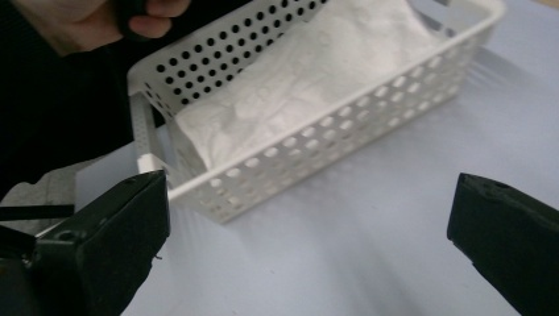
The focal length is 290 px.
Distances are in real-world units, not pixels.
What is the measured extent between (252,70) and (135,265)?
0.25 metres

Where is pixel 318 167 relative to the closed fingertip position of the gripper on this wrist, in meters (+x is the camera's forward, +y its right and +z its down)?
(0.123, 0.023, 0.002)

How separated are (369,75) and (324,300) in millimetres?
193

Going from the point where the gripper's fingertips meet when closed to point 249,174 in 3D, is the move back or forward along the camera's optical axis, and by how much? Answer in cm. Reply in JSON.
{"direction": "forward", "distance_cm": 8.4}

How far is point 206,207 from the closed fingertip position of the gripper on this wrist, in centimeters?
11.5

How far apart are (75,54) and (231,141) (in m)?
0.14

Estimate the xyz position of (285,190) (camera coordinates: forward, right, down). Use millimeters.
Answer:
(241, 5, 27)

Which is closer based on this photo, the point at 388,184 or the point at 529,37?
the point at 388,184

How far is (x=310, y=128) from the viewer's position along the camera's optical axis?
18.9 centimetres

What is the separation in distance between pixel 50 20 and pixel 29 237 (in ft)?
4.33

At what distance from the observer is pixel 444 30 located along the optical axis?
22.7cm

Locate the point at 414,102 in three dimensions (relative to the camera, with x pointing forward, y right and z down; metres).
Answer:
(0.220, 0.104, -0.043)

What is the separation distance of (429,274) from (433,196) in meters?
0.06

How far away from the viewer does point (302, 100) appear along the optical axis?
0.26 m

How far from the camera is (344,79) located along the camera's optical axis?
26.2cm

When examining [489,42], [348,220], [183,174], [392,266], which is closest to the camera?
[392,266]

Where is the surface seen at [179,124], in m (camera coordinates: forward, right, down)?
(0.264, -0.091, -0.031)

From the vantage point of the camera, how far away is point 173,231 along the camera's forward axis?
24.9cm

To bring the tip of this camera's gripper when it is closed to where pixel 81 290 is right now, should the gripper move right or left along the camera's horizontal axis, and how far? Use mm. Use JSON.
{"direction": "left", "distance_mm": 47}

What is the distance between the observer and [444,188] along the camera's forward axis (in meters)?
0.21

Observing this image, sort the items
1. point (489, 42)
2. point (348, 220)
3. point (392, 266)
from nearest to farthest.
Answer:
point (392, 266)
point (348, 220)
point (489, 42)

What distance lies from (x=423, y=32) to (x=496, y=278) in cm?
22.5

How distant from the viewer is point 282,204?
0.23m

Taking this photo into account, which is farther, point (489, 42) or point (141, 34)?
point (489, 42)

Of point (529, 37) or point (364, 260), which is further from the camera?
point (529, 37)

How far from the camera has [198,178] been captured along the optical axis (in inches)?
6.92

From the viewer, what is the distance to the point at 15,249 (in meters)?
1.07
